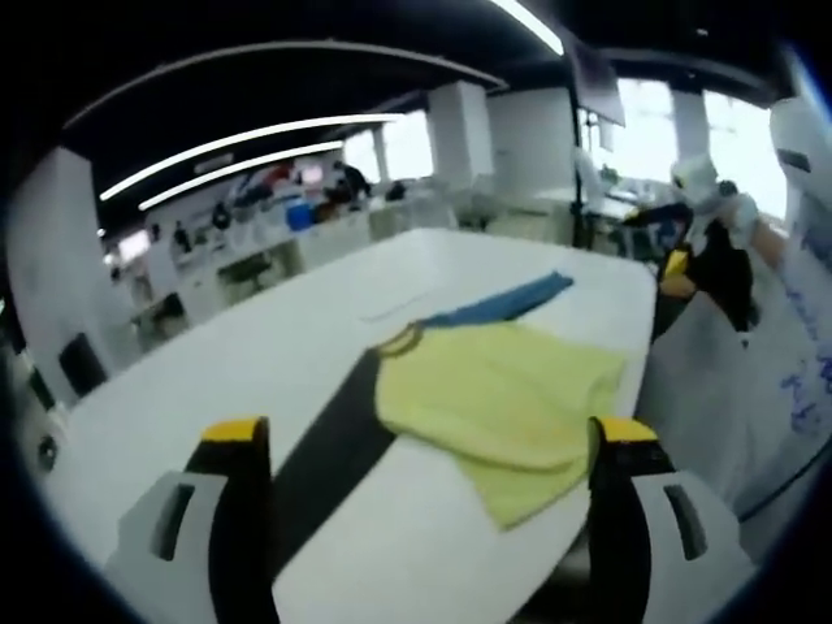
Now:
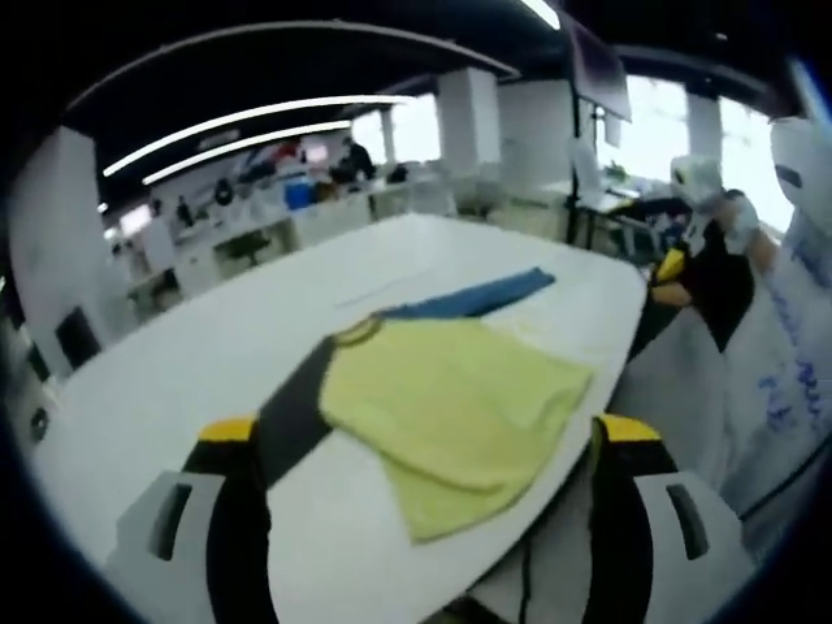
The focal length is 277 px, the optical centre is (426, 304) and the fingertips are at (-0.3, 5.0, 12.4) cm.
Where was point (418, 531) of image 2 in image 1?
[503, 517]
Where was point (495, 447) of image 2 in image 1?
[555, 431]
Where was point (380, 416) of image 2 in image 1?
[441, 418]
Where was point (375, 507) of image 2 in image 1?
[455, 503]
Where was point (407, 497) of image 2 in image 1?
[484, 487]
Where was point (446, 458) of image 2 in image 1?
[514, 446]
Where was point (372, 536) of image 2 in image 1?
[458, 530]
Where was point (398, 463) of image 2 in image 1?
[469, 457]
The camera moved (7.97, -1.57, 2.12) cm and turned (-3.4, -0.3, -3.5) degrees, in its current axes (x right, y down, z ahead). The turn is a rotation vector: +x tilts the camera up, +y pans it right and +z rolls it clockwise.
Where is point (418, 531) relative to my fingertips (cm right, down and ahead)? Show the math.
Match in image 1: (503, 517)
Lens distortion: too large to triangulate
Depth by eye ~ 21.8 cm
Right of the camera ~ -0.9 cm
Down from the camera ~ 23.9 cm
Offset = (right, down, depth) - fingertips = (-0.9, 23.9, 21.8) - (-0.3, 5.0, 12.4) = (-0.6, 18.9, 9.4) cm
Would the fingertips close on that exact spot? no
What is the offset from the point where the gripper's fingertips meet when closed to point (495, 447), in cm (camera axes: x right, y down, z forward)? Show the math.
Match in image 1: (555, 431)
Lens distortion: too large to triangulate
Depth by eye ~ 30.3 cm
Right of the camera ~ 8.6 cm
Down from the camera ~ 17.8 cm
Offset = (right, down, depth) - fingertips = (8.6, 17.8, 30.3) - (-0.3, 5.0, 12.4) = (8.9, 12.8, 17.9) cm
Would the fingertips close on that exact spot? no
